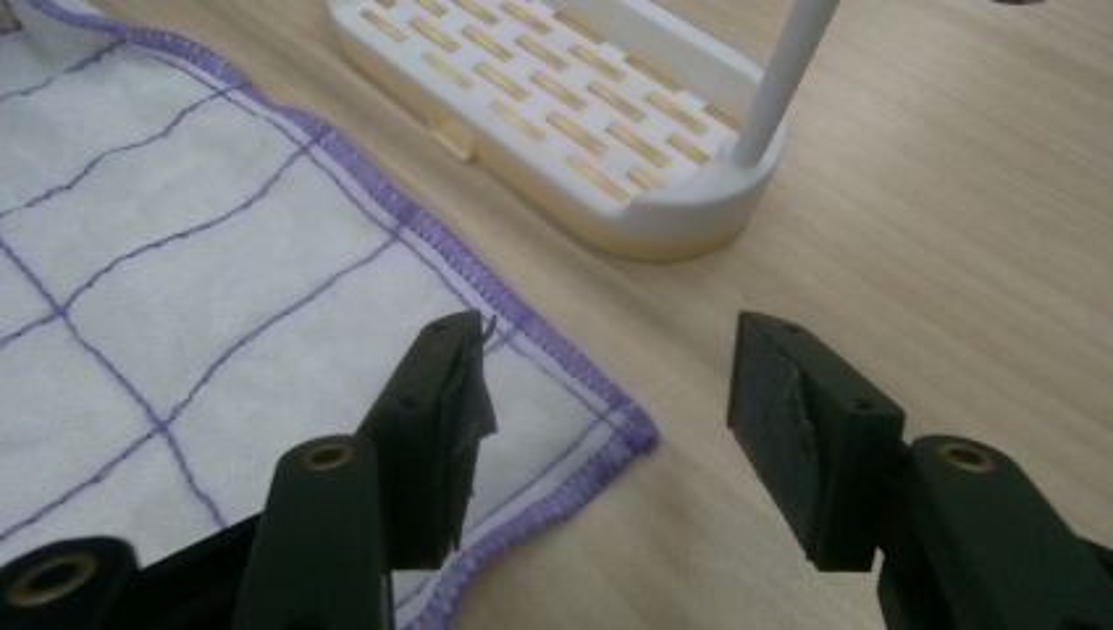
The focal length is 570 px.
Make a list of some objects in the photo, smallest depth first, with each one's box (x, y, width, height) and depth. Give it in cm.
1. white purple checkered cloth: [0, 0, 656, 627]; 16.1 cm
2. white plastic drying rack: [328, 0, 509, 260]; 16.8 cm

